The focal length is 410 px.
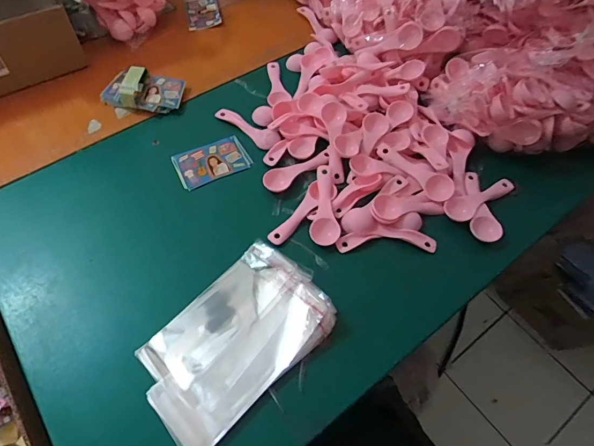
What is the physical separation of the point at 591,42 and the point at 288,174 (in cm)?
39.8

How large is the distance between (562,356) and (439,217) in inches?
36.83

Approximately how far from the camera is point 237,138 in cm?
58.9

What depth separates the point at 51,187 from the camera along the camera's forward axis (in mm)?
525

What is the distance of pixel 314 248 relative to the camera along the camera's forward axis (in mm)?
489

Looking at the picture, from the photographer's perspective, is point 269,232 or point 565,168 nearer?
point 269,232

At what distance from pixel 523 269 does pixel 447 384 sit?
0.372 m

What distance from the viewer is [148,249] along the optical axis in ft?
1.628

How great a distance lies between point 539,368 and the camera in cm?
114.6

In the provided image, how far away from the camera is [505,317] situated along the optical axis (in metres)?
1.207

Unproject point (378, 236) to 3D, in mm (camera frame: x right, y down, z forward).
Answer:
(97, 16, 495)

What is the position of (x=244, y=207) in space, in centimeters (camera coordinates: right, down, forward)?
(-6.8, -1.9, 51.7)

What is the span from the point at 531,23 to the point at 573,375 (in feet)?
3.320

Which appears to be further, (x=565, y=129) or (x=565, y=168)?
(x=565, y=168)

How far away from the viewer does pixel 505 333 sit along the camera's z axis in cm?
119.7

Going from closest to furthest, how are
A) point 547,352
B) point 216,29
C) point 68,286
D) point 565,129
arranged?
point 68,286
point 565,129
point 216,29
point 547,352

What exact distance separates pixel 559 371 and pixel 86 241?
123.6 centimetres

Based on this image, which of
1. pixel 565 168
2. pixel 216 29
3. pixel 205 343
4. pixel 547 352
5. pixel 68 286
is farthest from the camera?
pixel 547 352

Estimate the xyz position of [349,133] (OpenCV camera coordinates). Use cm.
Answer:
(7.1, -12.1, 55.3)

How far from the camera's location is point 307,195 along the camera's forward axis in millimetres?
522

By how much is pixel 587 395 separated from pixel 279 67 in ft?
3.763

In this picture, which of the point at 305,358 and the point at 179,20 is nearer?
the point at 305,358

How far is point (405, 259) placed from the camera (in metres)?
0.494
